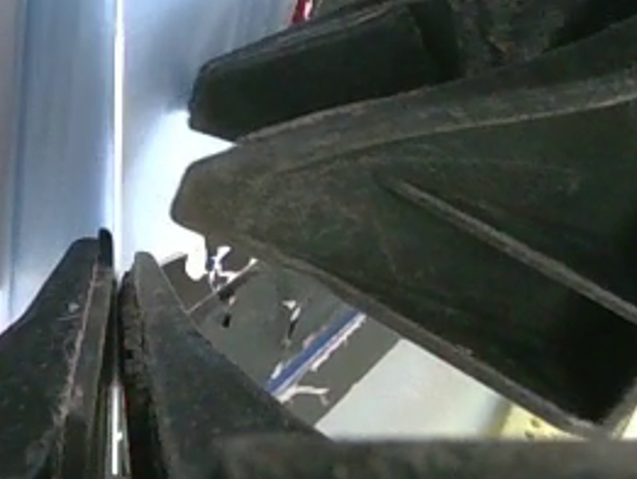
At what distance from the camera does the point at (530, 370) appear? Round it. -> 17 cm
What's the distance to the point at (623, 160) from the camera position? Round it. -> 16 cm
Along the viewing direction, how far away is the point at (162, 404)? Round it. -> 9 cm
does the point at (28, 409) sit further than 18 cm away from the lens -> no
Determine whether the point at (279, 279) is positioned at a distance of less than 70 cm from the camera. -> yes
